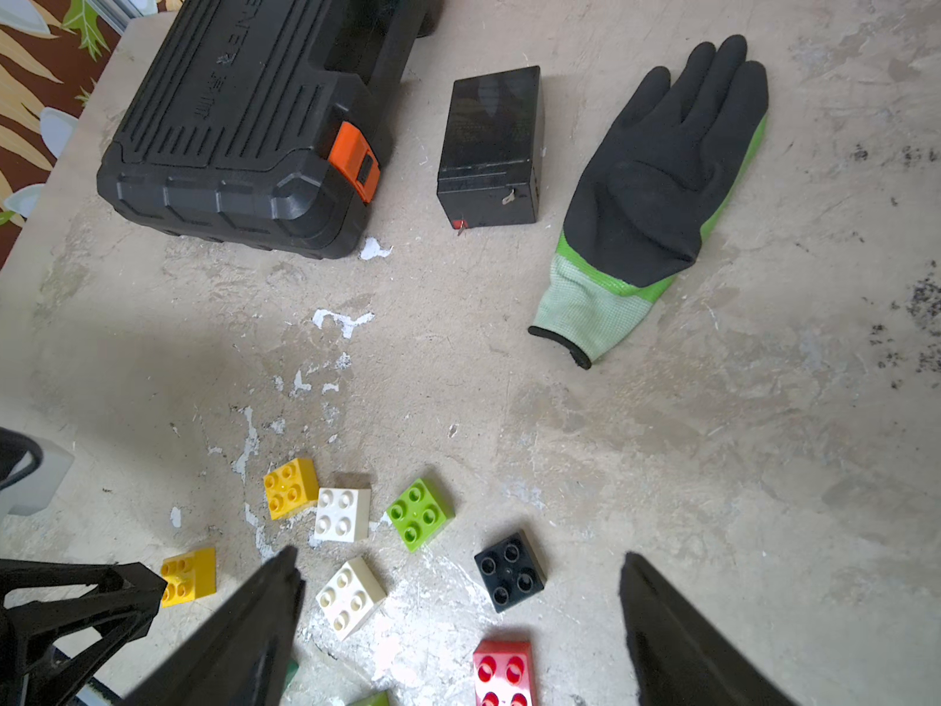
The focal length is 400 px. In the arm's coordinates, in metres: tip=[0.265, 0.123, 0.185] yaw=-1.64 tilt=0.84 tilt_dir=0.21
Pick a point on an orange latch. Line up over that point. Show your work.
Orange latch: pixel (350, 155)
Spot straight below the gripper: (536, 530)
Gap right in the picture ~ -0.121 m
Gap up in the picture ~ 0.257 m
Picture right, in the arm's axes = (cos(yaw), sin(yaw)) = (cos(-1.64), sin(-1.64)) = (-0.069, -0.998)
Picture up, in the arm's axes = (-sin(yaw), cos(yaw)) = (0.998, -0.069)
Move = gap right * picture right + gap up * picture up = -0.121 * (-0.069, -0.998) + 0.257 * (0.998, -0.069) = (0.265, 0.103) m
Goal = tip + move = (0.265, 0.123) + (0.265, 0.103) = (0.530, 0.226) m
Length of the move = sqrt(0.265**2 + 0.103**2) = 0.284 m
Lined up before moving (within 0.02 m)? 0.284 >= 0.02, so no
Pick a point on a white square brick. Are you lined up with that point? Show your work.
White square brick: pixel (343, 503)
Spot straight below the gripper: (536, 530)
Gap right in the picture ~ -0.128 m
Gap up in the picture ~ 0.014 m
Picture right, in the arm's axes = (cos(yaw), sin(yaw)) = (cos(-1.64), sin(-1.64)) = (-0.069, -0.998)
Picture up, in the arm's axes = (-sin(yaw), cos(yaw)) = (0.998, -0.069)
Move = gap right * picture right + gap up * picture up = -0.128 * (-0.069, -0.998) + 0.014 * (0.998, -0.069) = (0.023, 0.127) m
Goal = tip + move = (0.265, 0.123) + (0.023, 0.127) = (0.288, 0.250) m
Length of the move = sqrt(0.023**2 + 0.127**2) = 0.129 m
Lined up (within 0.02 m)? 0.129 >= 0.02, so no
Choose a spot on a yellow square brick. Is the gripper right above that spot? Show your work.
Yellow square brick: pixel (292, 486)
Spot straight below the gripper: (536, 530)
Gap right in the picture ~ -0.173 m
Gap up in the picture ~ 0.025 m
Picture right, in the arm's axes = (cos(yaw), sin(yaw)) = (cos(-1.64), sin(-1.64)) = (-0.069, -0.998)
Picture up, in the arm's axes = (-sin(yaw), cos(yaw)) = (0.998, -0.069)
Move = gap right * picture right + gap up * picture up = -0.173 * (-0.069, -0.998) + 0.025 * (0.998, -0.069) = (0.037, 0.171) m
Goal = tip + move = (0.265, 0.123) + (0.037, 0.171) = (0.302, 0.294) m
Length of the move = sqrt(0.037**2 + 0.171**2) = 0.175 m
Lined up (within 0.02 m)? 0.175 >= 0.02, so no
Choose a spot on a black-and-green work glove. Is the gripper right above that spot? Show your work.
Black-and-green work glove: pixel (676, 150)
Spot straight below the gripper: (536, 530)
Gap right in the picture ~ 0.114 m
Gap up in the picture ~ 0.230 m
Picture right, in the arm's axes = (cos(yaw), sin(yaw)) = (cos(-1.64), sin(-1.64)) = (-0.069, -0.998)
Picture up, in the arm's axes = (-sin(yaw), cos(yaw)) = (0.998, -0.069)
Move = gap right * picture right + gap up * picture up = 0.114 * (-0.069, -0.998) + 0.230 * (0.998, -0.069) = (0.222, -0.130) m
Goal = tip + move = (0.265, 0.123) + (0.222, -0.130) = (0.487, -0.007) m
Length of the move = sqrt(0.222**2 + (-0.130)**2) = 0.257 m
Lined up (within 0.02 m)? 0.257 >= 0.02, so no
